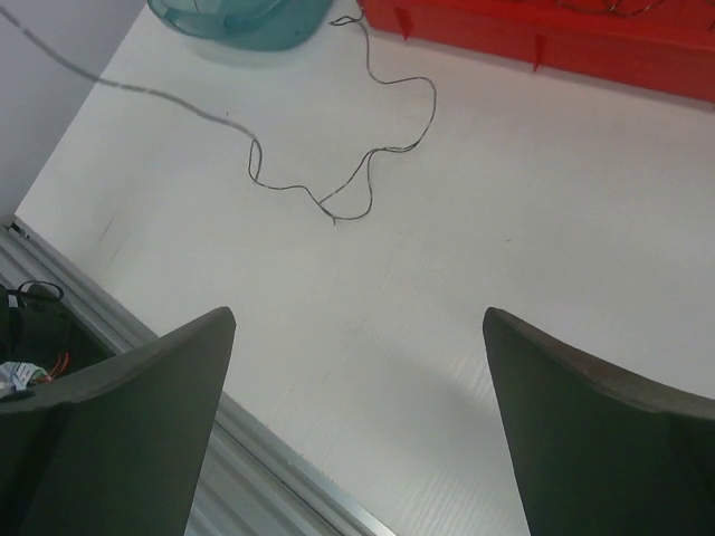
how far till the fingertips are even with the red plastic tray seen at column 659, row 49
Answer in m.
Close to 0.246 m.
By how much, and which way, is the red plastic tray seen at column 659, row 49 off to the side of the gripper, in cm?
Estimate: 22.0 cm to the right.
